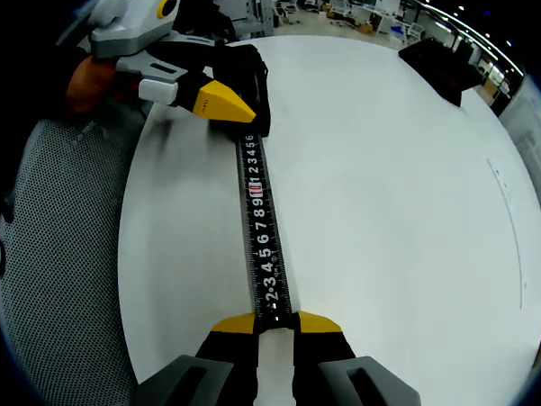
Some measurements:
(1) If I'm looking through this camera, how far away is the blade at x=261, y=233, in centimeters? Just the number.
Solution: 12.6
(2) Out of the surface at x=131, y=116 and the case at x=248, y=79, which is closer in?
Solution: case at x=248, y=79
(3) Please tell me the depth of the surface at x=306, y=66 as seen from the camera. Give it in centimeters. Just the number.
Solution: 24.7
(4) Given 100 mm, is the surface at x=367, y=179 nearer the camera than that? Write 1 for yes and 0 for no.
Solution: 0
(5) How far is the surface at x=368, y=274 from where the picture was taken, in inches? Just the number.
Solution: 5.0
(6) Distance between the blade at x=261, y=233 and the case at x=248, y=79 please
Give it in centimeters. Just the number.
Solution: 13.7
